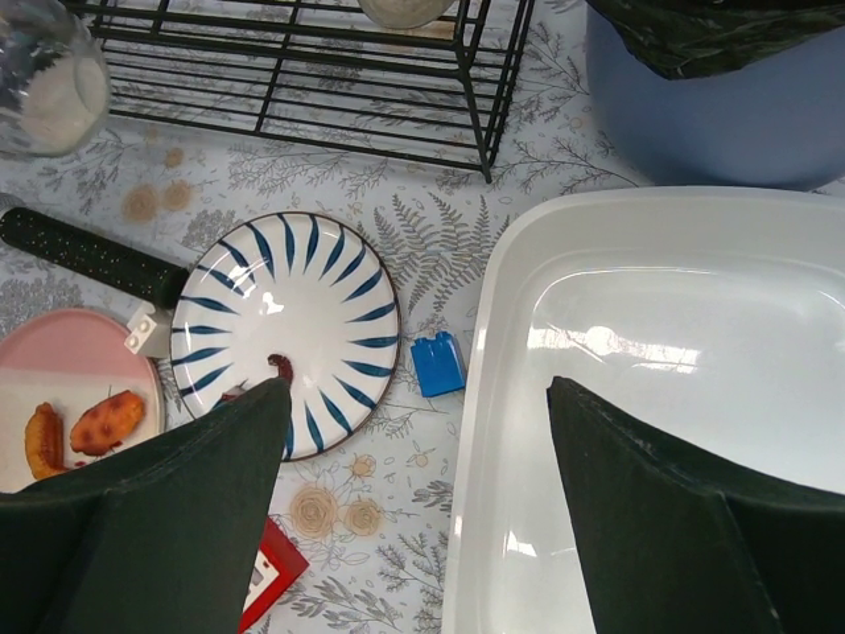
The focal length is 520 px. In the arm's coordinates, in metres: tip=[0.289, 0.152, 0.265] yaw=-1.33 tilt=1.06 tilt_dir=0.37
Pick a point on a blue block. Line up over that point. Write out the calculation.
Blue block: at (439, 363)
Where the gripper would land: (489, 402)
Error right in the image ≈ -0.038 m
Error up in the image ≈ 0.028 m
Image right, in the arm's axes = (cos(yaw), sin(yaw)) = (cos(-1.33), sin(-1.33)) = (0.238, -0.971)
Image up, in the arm's axes = (-sin(yaw), cos(yaw)) = (0.971, 0.238)
Move = error right × image right + error up × image up = -0.038 × (0.238, -0.971) + 0.028 × (0.971, 0.238) = (0.018, 0.044) m
Goal = tip + move = (0.289, 0.152) + (0.018, 0.044) = (0.307, 0.196) m
Length of the move = √(0.018² + 0.044²) = 0.048 m
Lined up before the move (within 0.02 m)? 0.048 ≥ 0.02, so no
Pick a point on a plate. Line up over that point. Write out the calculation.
Plate: at (295, 287)
Where the gripper would land: (489, 402)
Error right in the image ≈ -0.165 m
Error up in the image ≈ 0.096 m
Image right, in the arm's axes = (cos(yaw), sin(yaw)) = (cos(-1.33), sin(-1.33)) = (0.238, -0.971)
Image up, in the arm's axes = (-sin(yaw), cos(yaw)) = (0.971, 0.238)
Move = error right × image right + error up × image up = -0.165 × (0.238, -0.971) + 0.096 × (0.971, 0.238) = (0.054, 0.183) m
Goal = tip + move = (0.289, 0.152) + (0.054, 0.183) = (0.343, 0.335) m
Length of the move = √(0.054² + 0.183²) = 0.191 m
Lined up before the move (within 0.02 m)? 0.191 ≥ 0.02, so no
